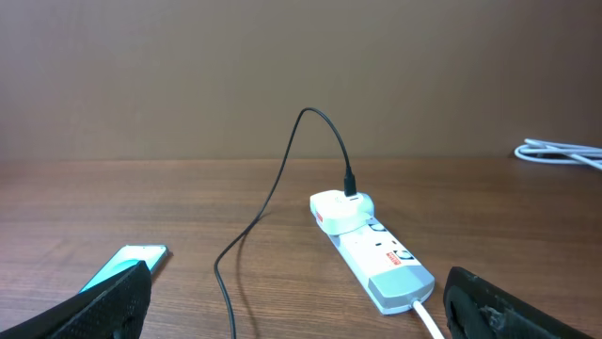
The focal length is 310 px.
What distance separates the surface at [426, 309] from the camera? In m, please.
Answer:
0.292 m
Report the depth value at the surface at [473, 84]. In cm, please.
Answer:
54.0 cm
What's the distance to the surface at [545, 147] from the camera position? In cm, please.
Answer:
54.6 cm
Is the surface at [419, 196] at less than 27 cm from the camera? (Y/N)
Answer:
N
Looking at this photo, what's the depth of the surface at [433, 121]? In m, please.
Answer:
0.580 m
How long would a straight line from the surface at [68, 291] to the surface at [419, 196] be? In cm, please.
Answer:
48.1 cm
